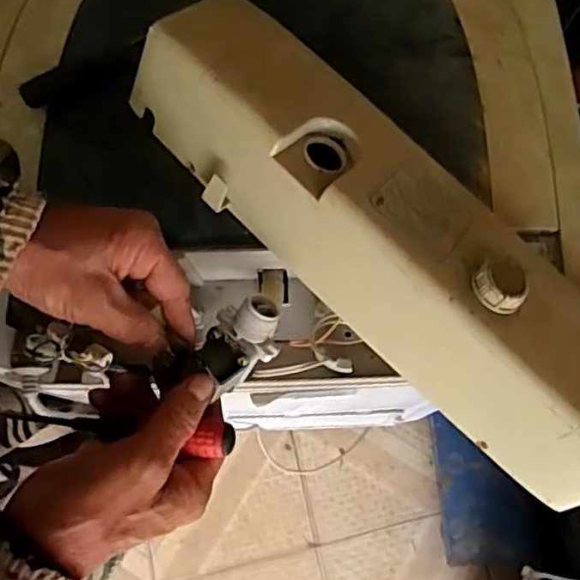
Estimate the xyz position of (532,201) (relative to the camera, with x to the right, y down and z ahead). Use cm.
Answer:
(18.0, -6.6, 44.8)

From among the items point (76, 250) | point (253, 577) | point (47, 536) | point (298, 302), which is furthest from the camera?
point (253, 577)

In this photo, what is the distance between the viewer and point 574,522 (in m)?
0.97

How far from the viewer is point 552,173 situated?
0.45m

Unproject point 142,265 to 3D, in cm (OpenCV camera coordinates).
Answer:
(-8.7, -1.5, 37.3)

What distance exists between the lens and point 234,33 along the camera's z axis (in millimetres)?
415

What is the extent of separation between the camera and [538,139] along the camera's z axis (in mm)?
460

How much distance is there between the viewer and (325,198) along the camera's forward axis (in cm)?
38.1

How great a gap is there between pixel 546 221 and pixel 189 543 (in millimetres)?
1015

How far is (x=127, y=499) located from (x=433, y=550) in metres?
1.02

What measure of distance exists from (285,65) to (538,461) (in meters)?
0.31

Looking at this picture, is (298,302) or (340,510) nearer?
(298,302)

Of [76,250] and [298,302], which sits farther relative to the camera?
[298,302]

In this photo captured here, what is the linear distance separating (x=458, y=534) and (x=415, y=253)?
895 mm

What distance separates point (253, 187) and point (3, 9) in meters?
0.30

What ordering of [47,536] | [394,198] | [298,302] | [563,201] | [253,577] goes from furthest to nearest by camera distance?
[253,577] > [298,302] > [563,201] > [394,198] > [47,536]

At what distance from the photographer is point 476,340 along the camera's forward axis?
37.3 cm

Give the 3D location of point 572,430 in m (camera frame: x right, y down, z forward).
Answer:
(0.169, 0.084, 0.369)

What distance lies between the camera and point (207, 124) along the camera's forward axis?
1.355 feet

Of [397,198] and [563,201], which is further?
[563,201]

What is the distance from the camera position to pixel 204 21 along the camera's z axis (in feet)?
1.36

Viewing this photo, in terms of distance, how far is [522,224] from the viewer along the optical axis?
443 mm

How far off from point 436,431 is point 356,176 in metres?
0.83
